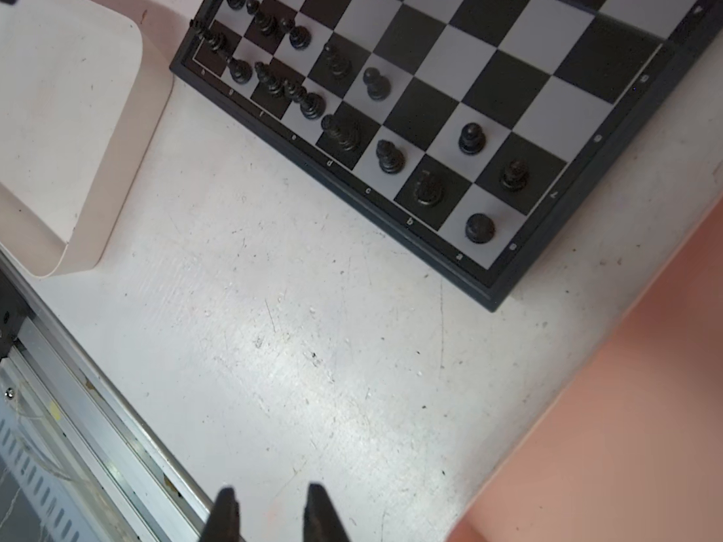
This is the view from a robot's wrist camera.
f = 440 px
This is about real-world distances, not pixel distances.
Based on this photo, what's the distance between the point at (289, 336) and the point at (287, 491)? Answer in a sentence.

A string stretched from the point at (289, 336) to the point at (287, 491) would measure 3.5 inches.

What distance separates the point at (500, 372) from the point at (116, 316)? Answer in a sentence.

From the point at (500, 372) to the point at (116, 316) it is 10.4 inches.

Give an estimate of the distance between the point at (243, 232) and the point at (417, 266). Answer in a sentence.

A straight line from the point at (243, 232) to the point at (417, 266) would be 4.5 inches long.

